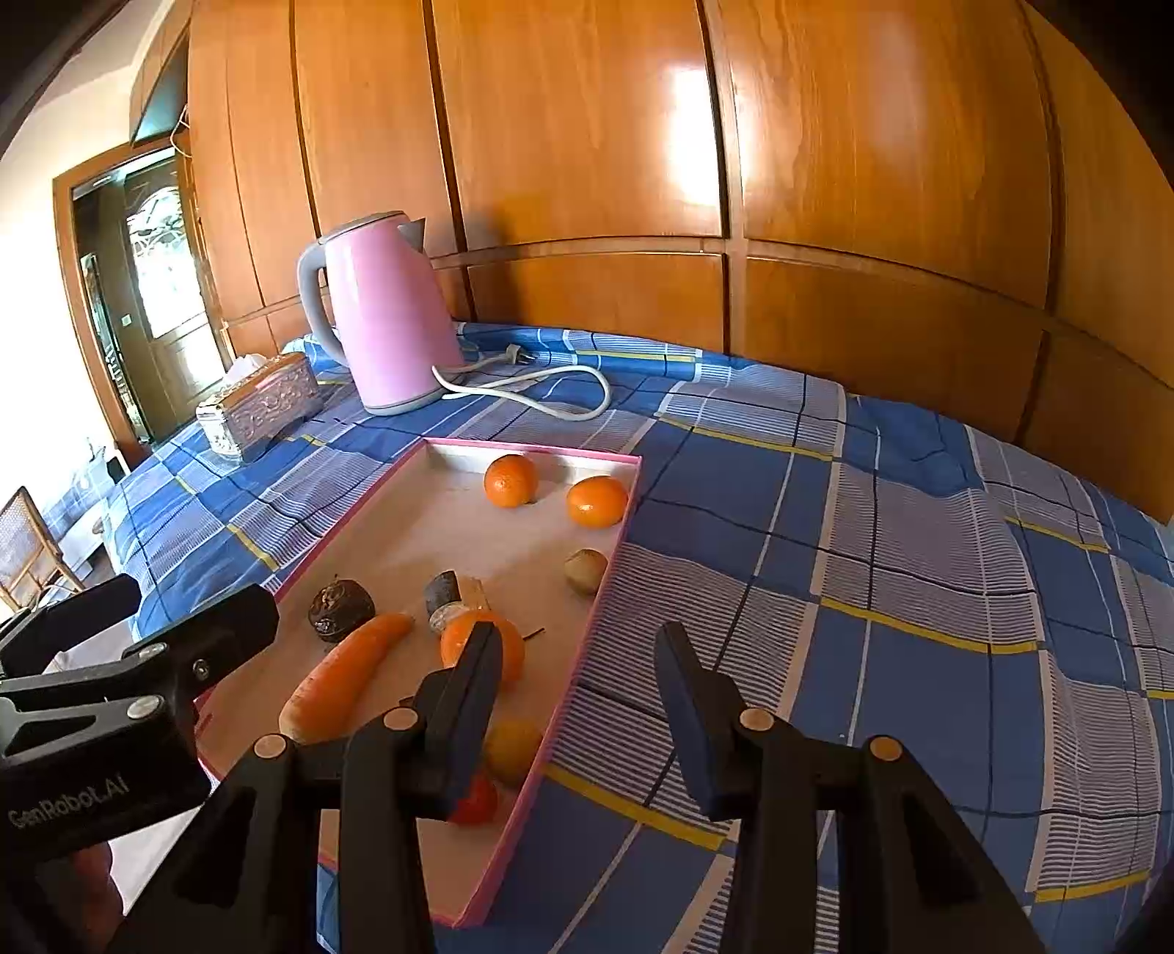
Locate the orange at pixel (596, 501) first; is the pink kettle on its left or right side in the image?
left
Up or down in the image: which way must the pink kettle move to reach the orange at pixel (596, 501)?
down
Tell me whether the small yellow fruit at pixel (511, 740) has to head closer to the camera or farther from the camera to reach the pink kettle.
farther
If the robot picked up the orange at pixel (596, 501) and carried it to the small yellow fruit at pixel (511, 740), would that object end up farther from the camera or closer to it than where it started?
closer
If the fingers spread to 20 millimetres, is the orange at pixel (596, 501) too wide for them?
yes
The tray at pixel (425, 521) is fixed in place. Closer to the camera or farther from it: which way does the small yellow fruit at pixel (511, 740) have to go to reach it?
farther
